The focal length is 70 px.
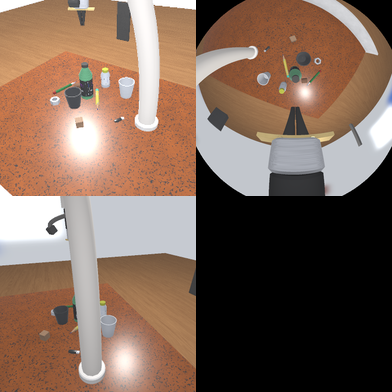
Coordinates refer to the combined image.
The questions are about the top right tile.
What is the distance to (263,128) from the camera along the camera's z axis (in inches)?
81.01

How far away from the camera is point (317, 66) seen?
37.8cm

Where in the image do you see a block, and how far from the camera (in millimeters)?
[304,80], 420 millimeters

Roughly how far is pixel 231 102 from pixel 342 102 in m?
3.063

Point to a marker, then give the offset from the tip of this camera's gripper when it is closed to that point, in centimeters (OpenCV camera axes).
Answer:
(285, 66), offset (-5.0, -20.1, 24.6)

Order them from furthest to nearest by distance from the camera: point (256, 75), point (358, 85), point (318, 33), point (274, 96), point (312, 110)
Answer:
point (358, 85), point (312, 110), point (274, 96), point (256, 75), point (318, 33)

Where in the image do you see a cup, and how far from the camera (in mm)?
[303,58], 351 mm

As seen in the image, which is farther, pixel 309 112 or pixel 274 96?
pixel 309 112

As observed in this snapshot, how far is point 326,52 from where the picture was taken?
0.322 meters

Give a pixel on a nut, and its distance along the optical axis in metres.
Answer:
(318, 62), 0.354 metres

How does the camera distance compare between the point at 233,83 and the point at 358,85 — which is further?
the point at 358,85

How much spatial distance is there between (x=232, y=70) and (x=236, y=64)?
0.072 meters

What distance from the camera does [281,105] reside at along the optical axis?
558 mm

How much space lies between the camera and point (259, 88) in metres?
0.461

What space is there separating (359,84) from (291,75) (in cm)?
187.8

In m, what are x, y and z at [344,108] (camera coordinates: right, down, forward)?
(1.442, 0.296, 1.565)

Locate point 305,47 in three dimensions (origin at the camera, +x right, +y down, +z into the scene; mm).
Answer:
(66, -291, 312)

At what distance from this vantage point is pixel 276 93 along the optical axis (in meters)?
0.488

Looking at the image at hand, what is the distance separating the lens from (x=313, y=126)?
196.5 cm

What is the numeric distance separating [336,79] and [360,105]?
2.333 metres

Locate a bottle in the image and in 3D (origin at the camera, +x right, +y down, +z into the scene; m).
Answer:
(295, 72), at (0.005, -0.106, 0.271)

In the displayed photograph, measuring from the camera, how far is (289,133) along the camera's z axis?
0.071 metres
